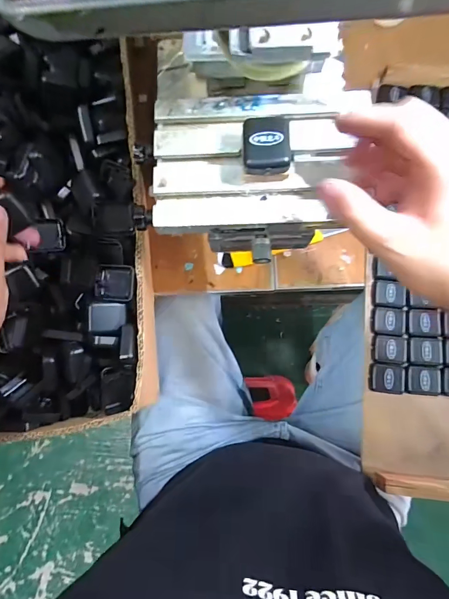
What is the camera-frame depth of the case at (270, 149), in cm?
28.1
